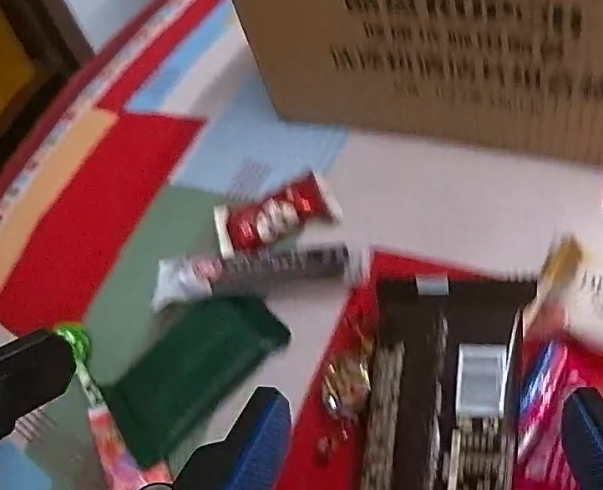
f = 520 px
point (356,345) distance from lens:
21cm
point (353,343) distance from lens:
21cm
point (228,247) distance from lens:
26cm
